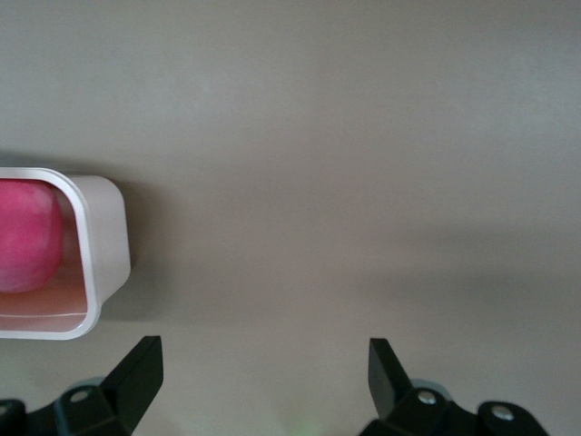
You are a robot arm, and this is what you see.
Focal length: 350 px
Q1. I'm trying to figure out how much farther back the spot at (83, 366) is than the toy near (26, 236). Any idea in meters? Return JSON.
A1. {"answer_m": 0.17}

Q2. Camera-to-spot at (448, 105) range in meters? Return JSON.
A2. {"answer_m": 0.51}

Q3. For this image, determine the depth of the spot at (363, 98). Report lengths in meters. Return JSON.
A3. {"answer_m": 0.52}

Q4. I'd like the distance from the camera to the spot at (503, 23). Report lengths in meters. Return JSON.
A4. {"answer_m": 0.48}

